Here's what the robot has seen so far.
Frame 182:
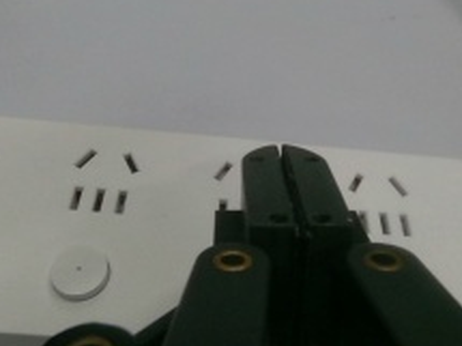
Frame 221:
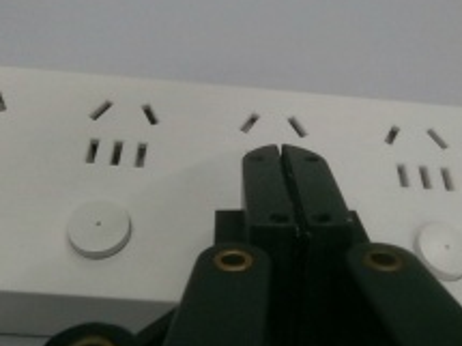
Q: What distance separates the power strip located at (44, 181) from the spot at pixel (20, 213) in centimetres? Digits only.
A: 1.0
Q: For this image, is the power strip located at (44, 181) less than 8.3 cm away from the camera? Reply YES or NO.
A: NO
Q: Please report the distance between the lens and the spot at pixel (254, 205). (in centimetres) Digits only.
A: 8.3
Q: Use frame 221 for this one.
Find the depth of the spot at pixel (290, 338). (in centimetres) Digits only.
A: 8.5
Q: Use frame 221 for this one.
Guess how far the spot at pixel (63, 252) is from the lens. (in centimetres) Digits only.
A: 10.6
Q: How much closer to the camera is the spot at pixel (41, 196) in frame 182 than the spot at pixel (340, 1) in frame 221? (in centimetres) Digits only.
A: 8.9
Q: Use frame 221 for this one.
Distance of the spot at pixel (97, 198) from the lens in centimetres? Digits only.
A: 11.5
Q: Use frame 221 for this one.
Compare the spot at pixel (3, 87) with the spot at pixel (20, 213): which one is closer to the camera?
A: spot at pixel (20, 213)
